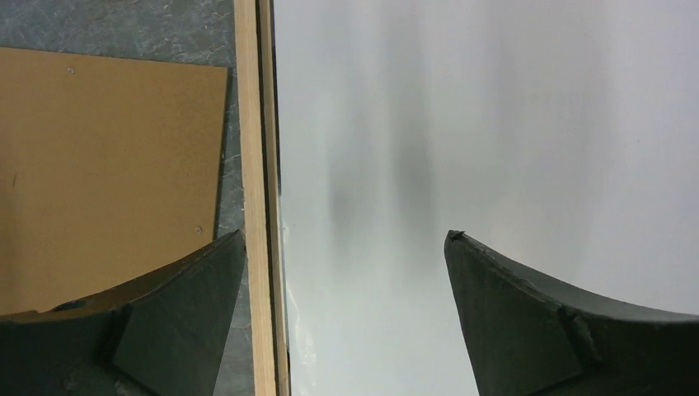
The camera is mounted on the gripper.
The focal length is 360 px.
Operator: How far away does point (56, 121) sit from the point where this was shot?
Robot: 27.0 cm
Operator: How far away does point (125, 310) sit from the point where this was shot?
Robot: 7.1 cm
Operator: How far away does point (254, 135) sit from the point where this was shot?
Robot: 23.0 cm
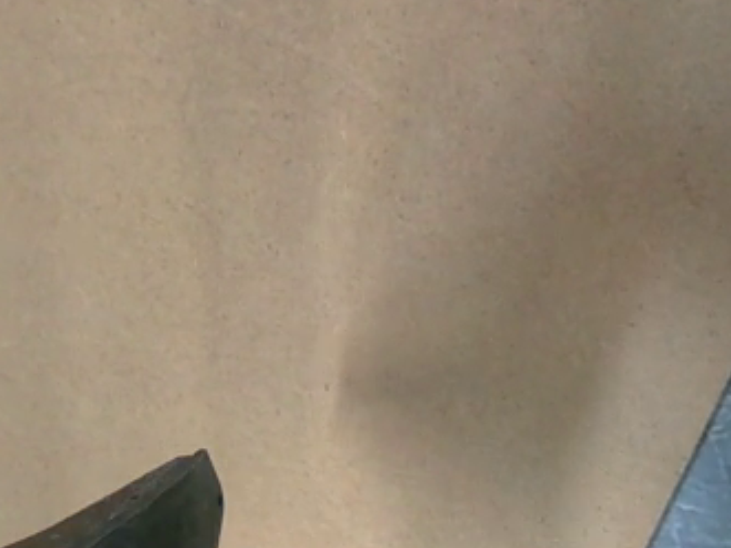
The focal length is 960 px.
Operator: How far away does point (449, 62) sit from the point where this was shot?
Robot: 15.5 cm
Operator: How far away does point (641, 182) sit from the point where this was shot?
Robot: 14.4 cm
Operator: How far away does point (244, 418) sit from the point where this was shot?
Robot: 19.2 cm
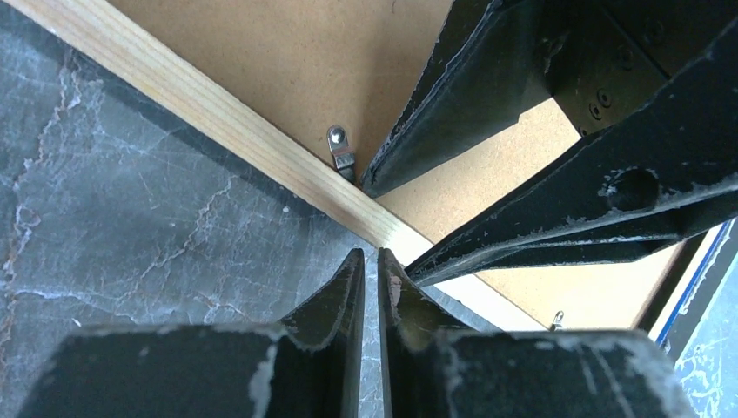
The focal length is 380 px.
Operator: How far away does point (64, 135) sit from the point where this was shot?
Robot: 11.2 cm
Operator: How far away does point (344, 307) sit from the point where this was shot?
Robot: 8.8 cm
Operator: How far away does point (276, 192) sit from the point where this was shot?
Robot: 14.6 cm
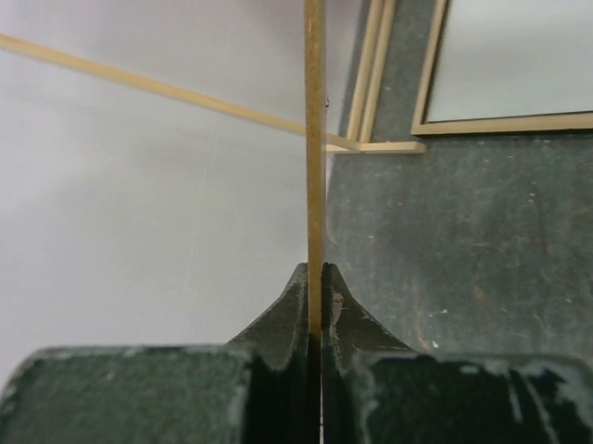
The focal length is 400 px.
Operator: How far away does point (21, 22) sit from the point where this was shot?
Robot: 55.8 cm
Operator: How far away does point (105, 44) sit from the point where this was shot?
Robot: 60.8 cm
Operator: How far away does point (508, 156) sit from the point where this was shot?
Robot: 46.7 cm
